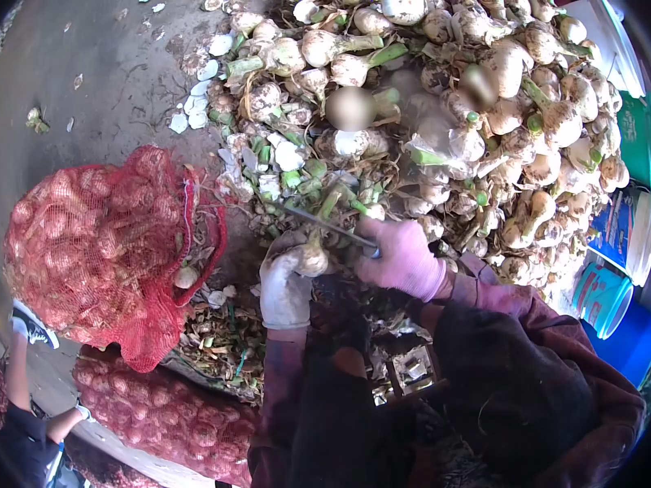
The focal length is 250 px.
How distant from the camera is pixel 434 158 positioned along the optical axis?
24.1 cm

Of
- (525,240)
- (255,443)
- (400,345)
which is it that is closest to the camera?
(255,443)

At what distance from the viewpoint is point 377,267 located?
0.898 feet

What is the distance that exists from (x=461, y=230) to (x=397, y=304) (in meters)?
0.193

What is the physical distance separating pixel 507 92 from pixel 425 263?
0.203m

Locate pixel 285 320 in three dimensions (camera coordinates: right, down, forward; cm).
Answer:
(-4.7, 9.2, 28.7)

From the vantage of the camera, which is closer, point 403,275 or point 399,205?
point 403,275

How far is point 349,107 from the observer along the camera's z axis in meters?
0.290

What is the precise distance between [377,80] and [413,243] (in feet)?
0.763

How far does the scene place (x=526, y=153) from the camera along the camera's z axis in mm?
193

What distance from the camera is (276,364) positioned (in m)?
0.284

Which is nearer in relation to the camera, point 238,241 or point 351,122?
point 351,122

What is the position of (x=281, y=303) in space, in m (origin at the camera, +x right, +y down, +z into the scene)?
(-0.051, 0.069, 0.282)

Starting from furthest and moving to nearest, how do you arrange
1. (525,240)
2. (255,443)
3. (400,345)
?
(400,345), (525,240), (255,443)

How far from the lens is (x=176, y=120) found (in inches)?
13.27

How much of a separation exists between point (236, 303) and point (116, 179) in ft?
1.077

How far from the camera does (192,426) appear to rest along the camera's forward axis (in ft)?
1.356

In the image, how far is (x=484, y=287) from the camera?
0.255m

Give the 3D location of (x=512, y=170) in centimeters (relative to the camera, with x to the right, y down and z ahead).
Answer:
(23.3, -8.8, 23.4)

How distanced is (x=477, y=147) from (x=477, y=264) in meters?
0.166

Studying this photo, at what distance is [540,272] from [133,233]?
2.868 feet

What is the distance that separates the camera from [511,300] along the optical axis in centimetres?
23.8

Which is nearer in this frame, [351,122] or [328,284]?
[351,122]
